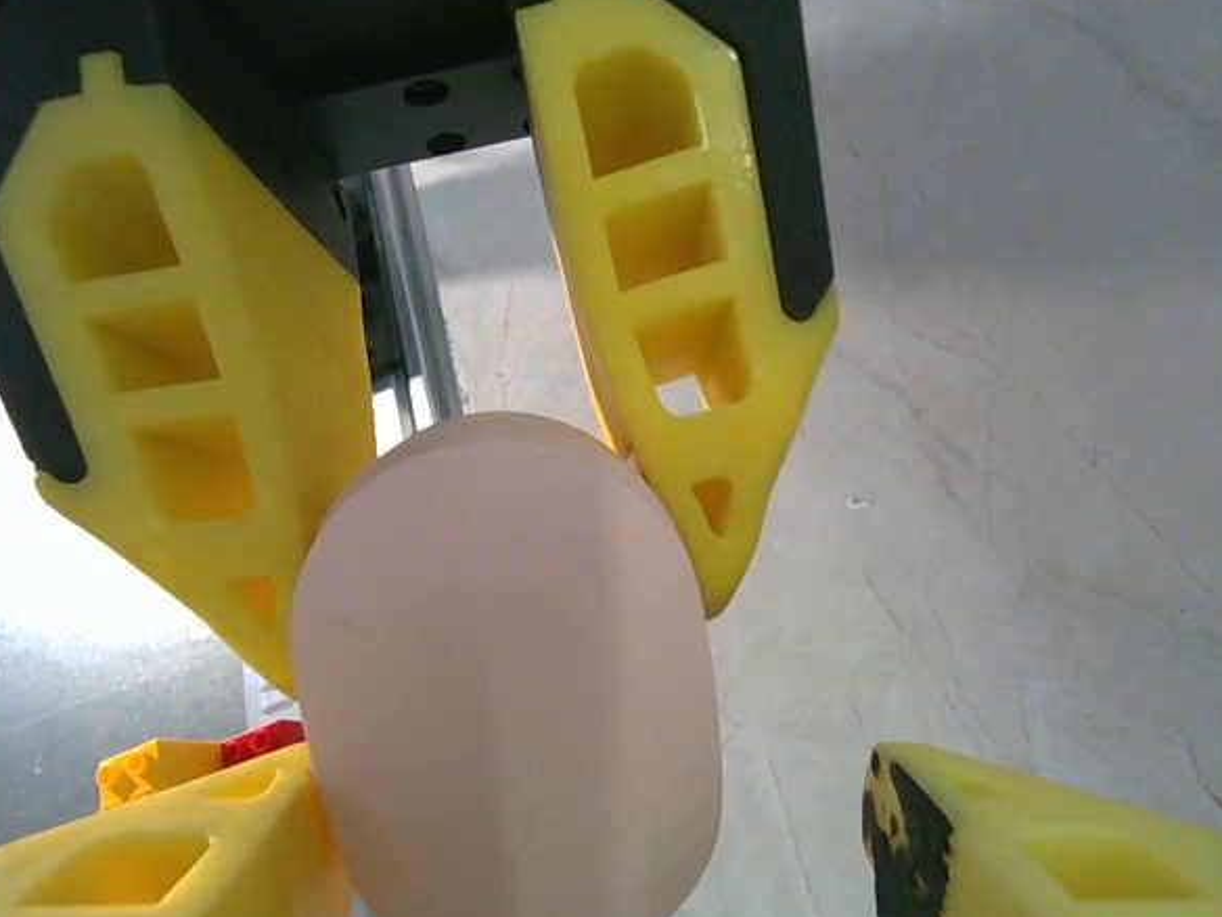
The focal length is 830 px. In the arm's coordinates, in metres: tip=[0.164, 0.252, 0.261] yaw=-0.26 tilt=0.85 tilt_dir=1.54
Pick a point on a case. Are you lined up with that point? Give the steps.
Case: pixel (509, 706)
Going straight down, the gripper lands at: (614, 788)
Error right in the picture ~ -0.004 m
Error up in the picture ~ 0.007 m
Picture right, in the arm's axes = (cos(yaw), sin(yaw)) = (cos(-0.26), sin(-0.26)) = (0.966, -0.257)
Picture up, in the arm's axes = (-sin(yaw), cos(yaw)) = (0.257, 0.966)
Move = error right * picture right + error up * picture up = -0.004 * (0.966, -0.257) + 0.007 * (0.257, 0.966) = (-0.002, 0.008) m
New position = tip + move = (0.164, 0.252) + (-0.002, 0.008) = (0.162, 0.260) m
Length of the move = sqrt((-0.002)**2 + 0.008**2) = 0.008 m
Lined up (within 0.02 m)? 0.008 < 0.02, so yes
